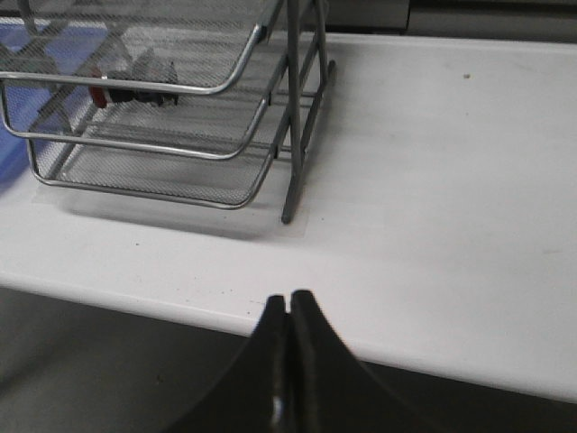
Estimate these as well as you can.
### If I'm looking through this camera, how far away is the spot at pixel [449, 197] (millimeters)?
Around 453 mm.

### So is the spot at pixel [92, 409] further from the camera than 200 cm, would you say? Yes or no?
No.

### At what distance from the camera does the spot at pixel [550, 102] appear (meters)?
Looks like 0.54 m.

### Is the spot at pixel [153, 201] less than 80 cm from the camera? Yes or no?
Yes.

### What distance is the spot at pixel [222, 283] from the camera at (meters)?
0.41 m from the camera.

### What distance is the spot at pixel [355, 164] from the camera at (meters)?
About 0.50 m from the camera.

